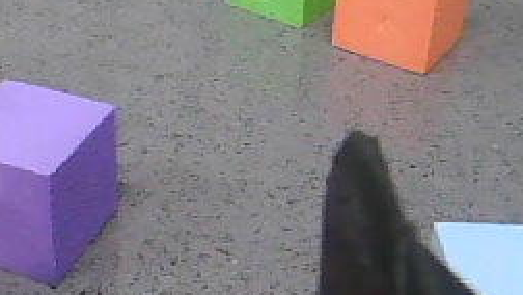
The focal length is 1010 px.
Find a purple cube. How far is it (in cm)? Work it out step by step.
Location: (28, 161)
Opposite edges: (0, 266), (47, 89)
Apparent size = sqrt((47 - 0)^2 + (266 - 89)^2) = 183 px
True size ≈ 8.2 cm
Distance = focal length * true size / apparent size = 1010 * 8.2 / 183 = 45.3 cm
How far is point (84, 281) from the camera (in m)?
0.46
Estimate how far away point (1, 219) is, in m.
0.45
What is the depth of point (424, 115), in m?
0.57
